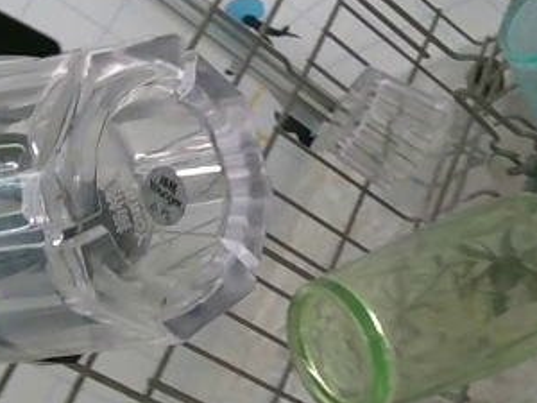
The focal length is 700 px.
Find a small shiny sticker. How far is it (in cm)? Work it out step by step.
Location: (165, 196)
Endpoints: (164, 167), (164, 224)
Size in pixels = 224 − 167 = 57 px
True size ≈ 1.2 cm
Distance from the camera = focal length × true size / size in pixels = 700 × 1.2 / 57 = 14.7 cm
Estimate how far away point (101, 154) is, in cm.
14.2
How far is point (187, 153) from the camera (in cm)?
15.1
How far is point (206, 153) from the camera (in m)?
0.152
